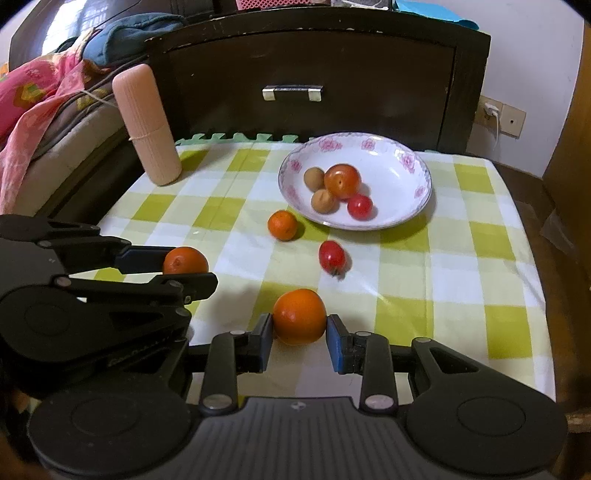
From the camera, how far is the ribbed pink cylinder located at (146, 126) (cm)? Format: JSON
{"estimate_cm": 29.8}
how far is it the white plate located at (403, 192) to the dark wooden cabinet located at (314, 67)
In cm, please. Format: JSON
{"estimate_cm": 22.0}
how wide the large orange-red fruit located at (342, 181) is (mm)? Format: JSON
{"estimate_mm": 39}
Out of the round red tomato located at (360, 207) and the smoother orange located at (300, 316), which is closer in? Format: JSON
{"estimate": "smoother orange"}
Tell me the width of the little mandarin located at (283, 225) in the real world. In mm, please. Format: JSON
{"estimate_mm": 32}
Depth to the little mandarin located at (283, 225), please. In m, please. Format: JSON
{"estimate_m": 0.285}
